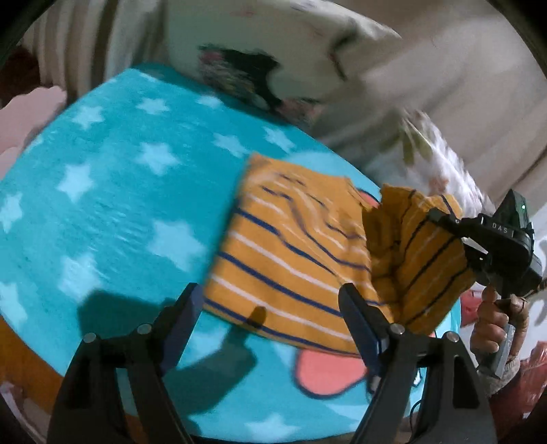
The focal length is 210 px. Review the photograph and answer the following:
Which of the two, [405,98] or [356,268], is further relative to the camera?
[405,98]

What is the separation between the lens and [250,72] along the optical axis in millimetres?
275

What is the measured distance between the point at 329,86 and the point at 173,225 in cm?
32.2

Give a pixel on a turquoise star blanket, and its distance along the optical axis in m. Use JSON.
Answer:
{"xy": [120, 205], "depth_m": 0.183}

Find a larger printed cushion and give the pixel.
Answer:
(274, 41)

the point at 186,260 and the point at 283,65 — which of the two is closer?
the point at 186,260

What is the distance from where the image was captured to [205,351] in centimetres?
16.7

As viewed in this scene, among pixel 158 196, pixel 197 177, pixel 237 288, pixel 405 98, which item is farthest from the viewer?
pixel 405 98

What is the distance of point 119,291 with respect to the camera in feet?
0.499

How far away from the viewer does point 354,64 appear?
23.2 cm

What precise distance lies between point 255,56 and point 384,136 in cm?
31.9

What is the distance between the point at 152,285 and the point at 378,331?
18.6cm

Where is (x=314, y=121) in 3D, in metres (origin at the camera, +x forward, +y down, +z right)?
(0.418, -0.239, 0.096)

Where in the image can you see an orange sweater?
[291, 246]

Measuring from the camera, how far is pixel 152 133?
0.236 metres

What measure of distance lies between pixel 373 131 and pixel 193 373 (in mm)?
525

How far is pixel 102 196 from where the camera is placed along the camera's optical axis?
0.175 m

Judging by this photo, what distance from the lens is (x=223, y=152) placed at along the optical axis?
27.9cm

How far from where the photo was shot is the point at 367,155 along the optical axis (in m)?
0.442

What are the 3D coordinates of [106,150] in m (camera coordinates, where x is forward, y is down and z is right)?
(0.193, -0.099, -0.210)
